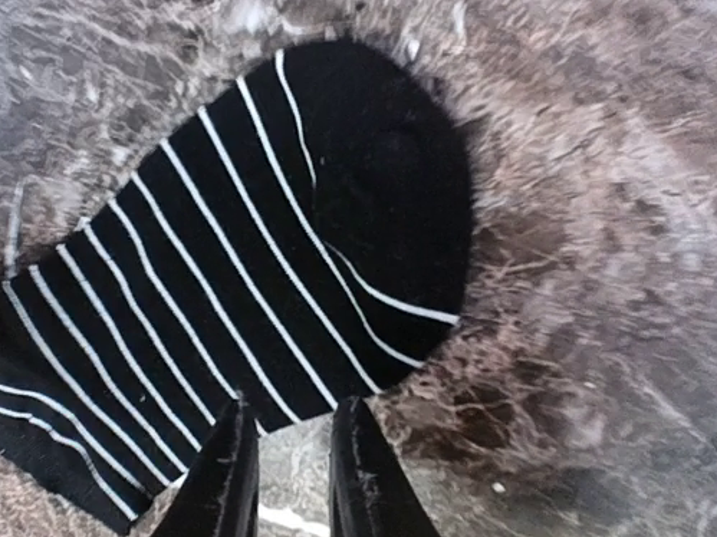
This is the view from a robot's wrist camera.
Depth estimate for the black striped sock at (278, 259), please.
Depth: 12.4 centimetres.
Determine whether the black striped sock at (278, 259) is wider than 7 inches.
No
